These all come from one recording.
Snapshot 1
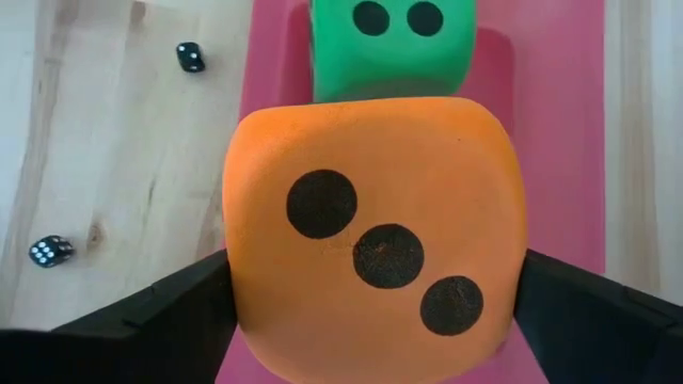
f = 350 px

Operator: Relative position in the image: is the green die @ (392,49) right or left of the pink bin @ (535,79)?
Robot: Left
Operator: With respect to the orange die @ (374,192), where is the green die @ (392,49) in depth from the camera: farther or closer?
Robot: Farther
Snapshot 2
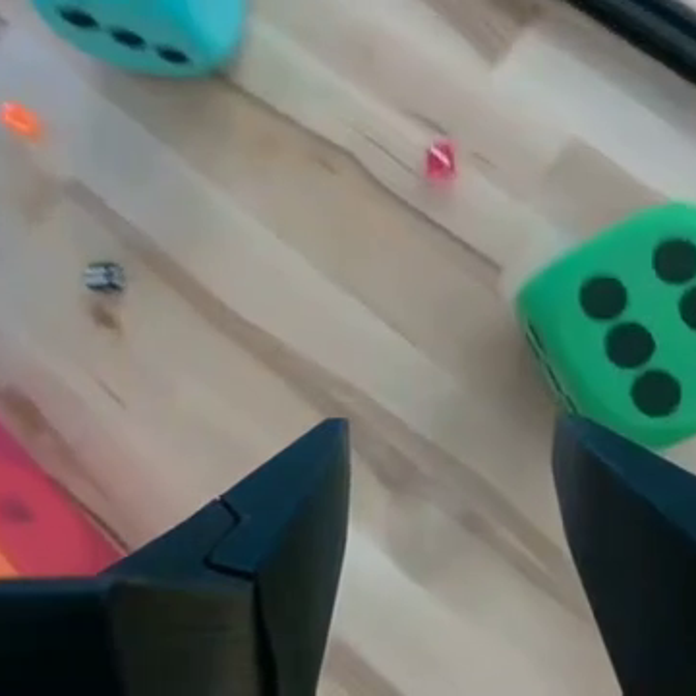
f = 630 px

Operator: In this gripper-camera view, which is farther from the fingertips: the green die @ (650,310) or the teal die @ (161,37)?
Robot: The teal die
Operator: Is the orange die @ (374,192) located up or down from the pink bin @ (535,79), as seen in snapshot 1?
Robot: Down
